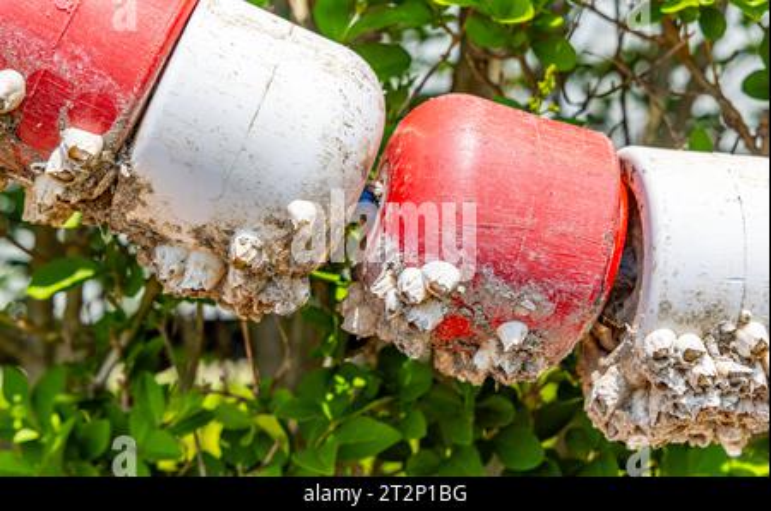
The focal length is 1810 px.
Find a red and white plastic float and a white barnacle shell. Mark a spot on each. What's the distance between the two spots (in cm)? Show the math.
Red and white plastic float: pixel (490, 239), depth: about 94.5 cm
White barnacle shell: pixel (201, 271), depth: about 94.3 cm
Gap in the image plane: about 15.2 cm
Depth gap = 94.5 - 94.3 = 0.2 cm
Straight-line distance = sqrt(gap in the image plane^2 + depth gap^2) = sqrt(15.2^2 + 0.2^2) = 15.2 cm
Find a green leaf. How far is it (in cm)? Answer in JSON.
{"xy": [60, 276], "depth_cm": 116.5}
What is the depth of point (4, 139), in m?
0.932
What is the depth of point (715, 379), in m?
0.953
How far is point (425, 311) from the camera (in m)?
0.945
